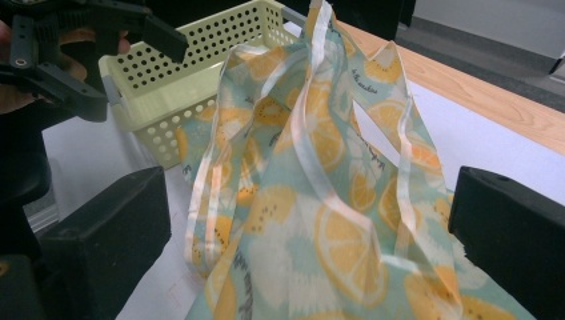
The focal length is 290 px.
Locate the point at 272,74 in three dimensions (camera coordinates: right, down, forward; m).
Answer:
(-0.008, -0.068, 0.230)

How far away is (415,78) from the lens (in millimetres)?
467

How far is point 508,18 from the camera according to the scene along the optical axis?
137.2 centimetres

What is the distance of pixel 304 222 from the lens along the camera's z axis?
123 mm

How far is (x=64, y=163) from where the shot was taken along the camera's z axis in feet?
1.353

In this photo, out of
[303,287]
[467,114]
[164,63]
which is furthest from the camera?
[164,63]

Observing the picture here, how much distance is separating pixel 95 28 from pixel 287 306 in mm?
271

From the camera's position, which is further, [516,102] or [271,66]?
[516,102]

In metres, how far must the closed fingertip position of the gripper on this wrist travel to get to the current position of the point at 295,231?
0.025

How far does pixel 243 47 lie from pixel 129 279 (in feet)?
0.820

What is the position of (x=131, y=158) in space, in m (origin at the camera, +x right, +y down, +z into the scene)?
(-0.210, -0.002, 0.403)

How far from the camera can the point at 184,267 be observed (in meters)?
0.290

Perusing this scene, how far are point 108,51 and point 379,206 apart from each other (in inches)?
10.45

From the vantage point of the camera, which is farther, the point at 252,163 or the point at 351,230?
the point at 252,163

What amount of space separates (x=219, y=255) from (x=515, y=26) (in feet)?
5.823

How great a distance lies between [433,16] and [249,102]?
6.045ft

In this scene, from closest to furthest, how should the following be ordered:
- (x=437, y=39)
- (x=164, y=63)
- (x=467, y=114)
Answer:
(x=467, y=114)
(x=164, y=63)
(x=437, y=39)

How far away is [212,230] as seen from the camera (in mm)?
214

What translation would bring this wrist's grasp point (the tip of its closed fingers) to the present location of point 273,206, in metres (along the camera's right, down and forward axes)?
(-0.012, 0.013, 0.013)

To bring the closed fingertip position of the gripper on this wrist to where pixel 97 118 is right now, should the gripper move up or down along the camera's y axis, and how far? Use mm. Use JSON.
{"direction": "up", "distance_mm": 33}

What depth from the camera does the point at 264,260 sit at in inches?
4.52

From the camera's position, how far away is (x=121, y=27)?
0.246 metres

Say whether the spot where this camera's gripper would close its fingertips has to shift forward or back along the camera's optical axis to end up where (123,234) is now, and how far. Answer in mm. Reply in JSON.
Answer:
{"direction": "back", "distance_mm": 44}

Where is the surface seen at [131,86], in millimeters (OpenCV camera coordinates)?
(-250, -122, 478)

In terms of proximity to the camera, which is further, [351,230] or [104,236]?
[351,230]

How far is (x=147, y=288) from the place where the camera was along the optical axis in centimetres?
28.0
